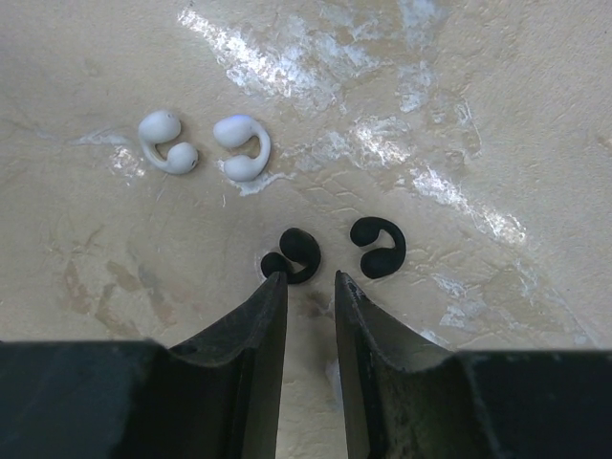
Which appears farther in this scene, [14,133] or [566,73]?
[14,133]

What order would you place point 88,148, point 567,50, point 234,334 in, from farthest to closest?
1. point 88,148
2. point 567,50
3. point 234,334

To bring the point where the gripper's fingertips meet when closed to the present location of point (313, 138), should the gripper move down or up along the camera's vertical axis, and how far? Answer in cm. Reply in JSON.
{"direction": "up", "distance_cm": 6.0}

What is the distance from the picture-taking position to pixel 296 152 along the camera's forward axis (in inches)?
6.56

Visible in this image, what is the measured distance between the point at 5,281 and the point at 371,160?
0.189m

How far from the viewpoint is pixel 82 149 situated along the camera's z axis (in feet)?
0.571

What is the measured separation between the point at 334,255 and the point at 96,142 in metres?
0.122

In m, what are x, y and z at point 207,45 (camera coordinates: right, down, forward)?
(-0.046, -0.083, 0.164)

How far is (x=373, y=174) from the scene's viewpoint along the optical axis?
165 mm

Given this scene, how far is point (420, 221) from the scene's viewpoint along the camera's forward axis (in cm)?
16.6

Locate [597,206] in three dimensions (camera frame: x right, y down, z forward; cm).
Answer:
(12.2, -1.3, 15.9)

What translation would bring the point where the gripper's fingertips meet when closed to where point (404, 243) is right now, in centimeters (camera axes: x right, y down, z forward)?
(4.1, -1.4, 1.4)

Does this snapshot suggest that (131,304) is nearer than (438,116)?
No

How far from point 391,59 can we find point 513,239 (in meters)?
0.094

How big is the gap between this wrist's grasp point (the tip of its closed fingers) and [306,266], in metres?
0.018

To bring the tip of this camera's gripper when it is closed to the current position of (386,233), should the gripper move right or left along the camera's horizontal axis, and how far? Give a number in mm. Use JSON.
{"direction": "right", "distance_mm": 34}

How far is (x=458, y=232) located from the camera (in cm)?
16.5

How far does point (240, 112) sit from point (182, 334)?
108mm

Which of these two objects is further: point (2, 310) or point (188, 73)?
point (2, 310)

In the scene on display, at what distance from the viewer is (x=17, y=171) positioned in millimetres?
178

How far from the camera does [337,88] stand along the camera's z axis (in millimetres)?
162

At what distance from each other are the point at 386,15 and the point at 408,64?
0.022 meters

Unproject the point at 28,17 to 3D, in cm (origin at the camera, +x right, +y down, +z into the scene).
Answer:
(-12.9, -9.9, 16.9)

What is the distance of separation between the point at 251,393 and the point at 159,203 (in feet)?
0.423

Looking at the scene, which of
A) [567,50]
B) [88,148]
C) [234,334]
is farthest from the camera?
[88,148]

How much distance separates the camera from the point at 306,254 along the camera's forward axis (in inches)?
6.46

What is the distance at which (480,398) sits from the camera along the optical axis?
0.101ft
